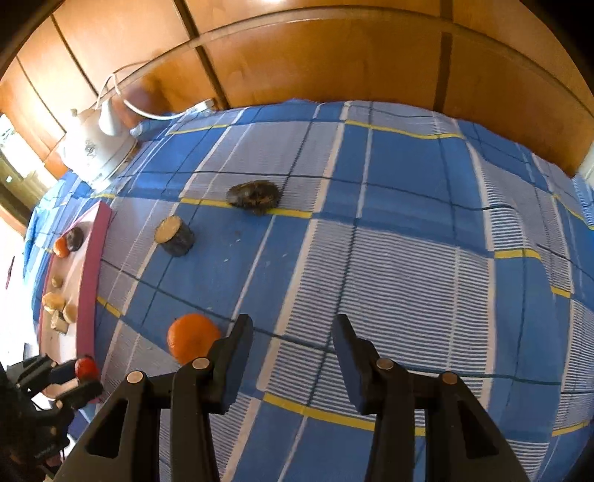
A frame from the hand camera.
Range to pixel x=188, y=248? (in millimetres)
215
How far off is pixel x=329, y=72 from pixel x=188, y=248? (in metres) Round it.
0.33
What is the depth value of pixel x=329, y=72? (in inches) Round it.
10
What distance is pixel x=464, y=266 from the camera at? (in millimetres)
154
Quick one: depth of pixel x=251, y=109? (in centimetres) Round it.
32
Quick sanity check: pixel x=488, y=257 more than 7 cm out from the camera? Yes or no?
Yes
